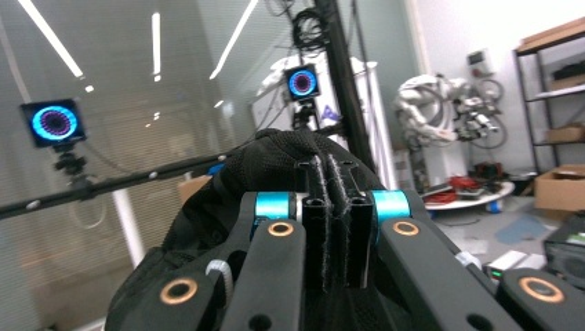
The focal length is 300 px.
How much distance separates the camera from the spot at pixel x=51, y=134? Around 81 cm.
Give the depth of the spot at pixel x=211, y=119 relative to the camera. Around 239 cm.
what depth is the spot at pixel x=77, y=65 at Around 201 cm.
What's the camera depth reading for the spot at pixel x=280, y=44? Around 263 cm.
